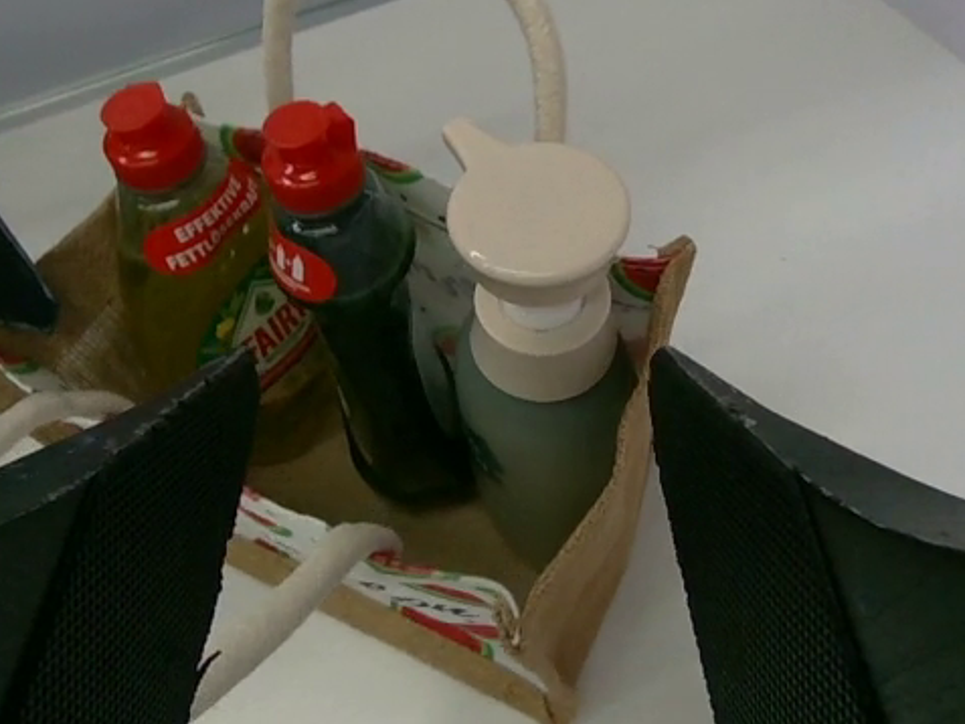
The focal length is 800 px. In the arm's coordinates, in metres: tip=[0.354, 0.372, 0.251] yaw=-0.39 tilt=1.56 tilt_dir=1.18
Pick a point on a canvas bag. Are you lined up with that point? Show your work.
Canvas bag: pixel (504, 625)
Spot straight below the gripper: (491, 657)
Offset right in the picture ≈ 0.008 m
Offset up in the picture ≈ -0.025 m (as if seen from straight overhead; perspective puts the point's pixel above the landing spot)
Picture right, in the arm's axes = (cos(yaw), sin(yaw)) = (cos(-0.39), sin(-0.39)) = (0.925, -0.380)
Picture up, in the arm's axes = (-sin(yaw), cos(yaw)) = (0.380, 0.925)
Move = offset right × picture right + offset up × picture up = 0.008 × (0.925, -0.380) + (-0.025) × (0.380, 0.925) = (-0.002, -0.026) m
New position = tip + move = (0.354, 0.372) + (-0.002, -0.026) = (0.352, 0.346) m
Distance to move = √((-0.002)² + (-0.026)²) = 0.026 m
Lined up (within 0.02 m)? 0.026 ≥ 0.02, so no
